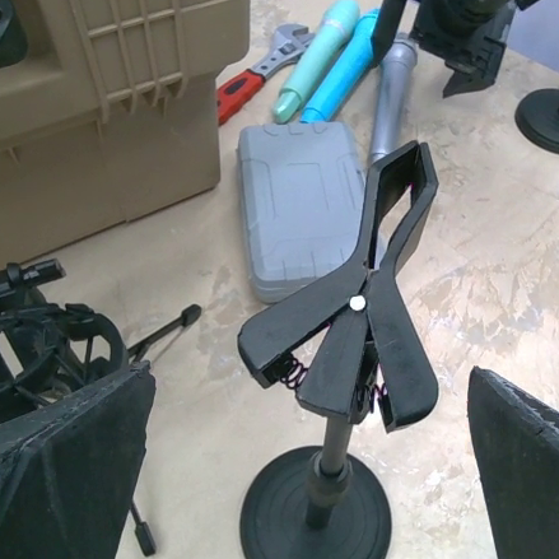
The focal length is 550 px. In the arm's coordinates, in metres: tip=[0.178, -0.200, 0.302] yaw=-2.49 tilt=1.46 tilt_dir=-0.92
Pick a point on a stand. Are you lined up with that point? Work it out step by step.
Stand: pixel (315, 526)
Spot straight below the gripper: (311, 378)
Offset right in the picture ~ 0.005 m
Offset up in the picture ~ 0.020 m (measured parallel to the ground, though from here the point appears below the landing spot)
Picture right, in the arm's axes = (cos(yaw), sin(yaw)) = (cos(-2.49), sin(-2.49)) = (-0.795, -0.606)
Picture up, in the arm's axes = (-sin(yaw), cos(yaw)) = (0.606, -0.795)
Move = offset right * picture right + offset up * picture up = 0.005 * (-0.795, -0.606) + 0.020 * (0.606, -0.795) = (0.008, -0.019) m
New position = tip + move = (0.178, -0.200) + (0.008, -0.019) = (0.186, -0.219) m
Distance to move = sqrt(0.008**2 + (-0.019)**2) = 0.021 m
Lined up (within 0.02 m)? 0.021 >= 0.02, so no
